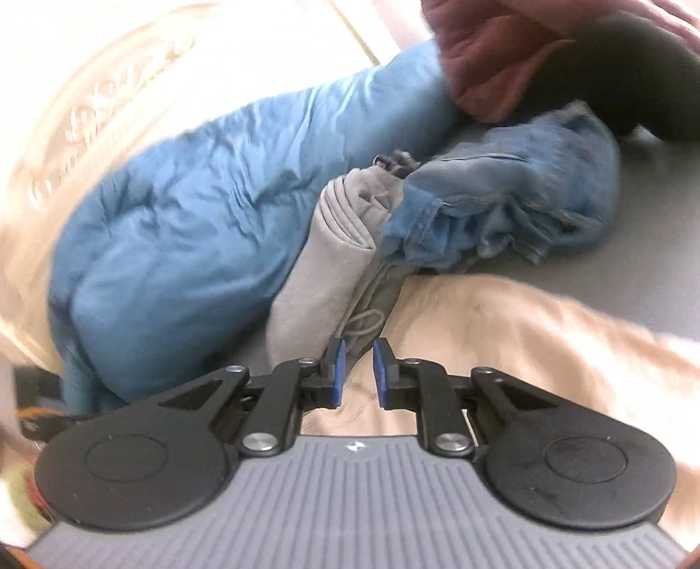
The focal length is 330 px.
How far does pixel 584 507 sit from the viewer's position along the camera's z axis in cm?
3.8

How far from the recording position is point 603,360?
17.0 centimetres

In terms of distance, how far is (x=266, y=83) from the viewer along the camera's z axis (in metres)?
0.928

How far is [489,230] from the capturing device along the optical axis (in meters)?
0.268

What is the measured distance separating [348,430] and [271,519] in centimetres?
24.7

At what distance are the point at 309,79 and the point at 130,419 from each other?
4.000 ft

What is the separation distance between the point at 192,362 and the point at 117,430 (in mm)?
457

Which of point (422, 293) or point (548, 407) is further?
point (422, 293)

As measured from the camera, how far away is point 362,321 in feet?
1.145

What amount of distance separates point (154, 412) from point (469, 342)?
24.2cm

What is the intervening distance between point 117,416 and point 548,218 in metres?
0.311

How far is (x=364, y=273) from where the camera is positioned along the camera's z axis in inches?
12.98

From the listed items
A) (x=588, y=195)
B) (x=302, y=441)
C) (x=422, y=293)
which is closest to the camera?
(x=302, y=441)

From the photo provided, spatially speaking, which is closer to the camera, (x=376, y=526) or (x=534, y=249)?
(x=376, y=526)

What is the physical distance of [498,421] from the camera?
0.234ft

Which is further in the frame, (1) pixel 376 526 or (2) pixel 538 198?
(2) pixel 538 198

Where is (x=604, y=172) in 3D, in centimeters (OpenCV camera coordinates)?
(23.0, -11.5, 22.5)

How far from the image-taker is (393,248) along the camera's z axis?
0.302m

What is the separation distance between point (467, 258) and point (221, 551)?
11.99 inches

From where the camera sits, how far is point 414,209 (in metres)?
0.280

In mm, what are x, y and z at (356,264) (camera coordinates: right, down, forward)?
(-1, -30, 321)

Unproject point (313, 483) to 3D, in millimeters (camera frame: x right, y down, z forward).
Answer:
(-8, 34, 52)

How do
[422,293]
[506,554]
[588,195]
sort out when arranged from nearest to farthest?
1. [506,554]
2. [588,195]
3. [422,293]
